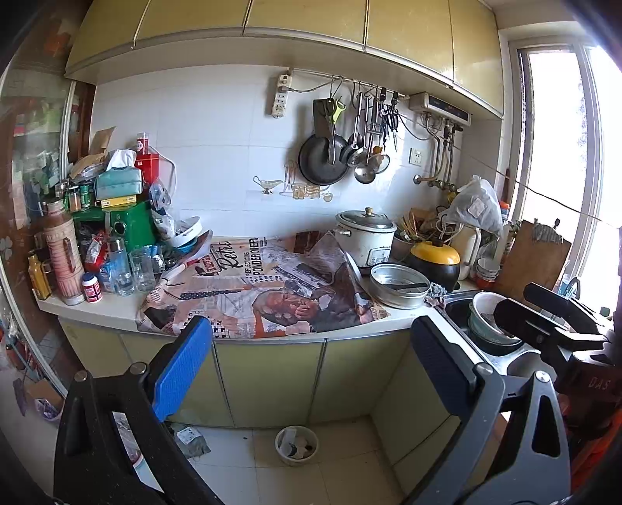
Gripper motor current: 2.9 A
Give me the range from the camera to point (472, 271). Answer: About 956 mm from the camera.
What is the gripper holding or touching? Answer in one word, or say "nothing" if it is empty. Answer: Nothing
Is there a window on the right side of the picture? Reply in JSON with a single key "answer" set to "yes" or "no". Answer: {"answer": "yes"}
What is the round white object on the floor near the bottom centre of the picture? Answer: It is a small white bin with some rubbish in it.
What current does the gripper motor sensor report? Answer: The gripper motor current is 2.9 A.
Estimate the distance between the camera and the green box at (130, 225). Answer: It's about 648 mm away.
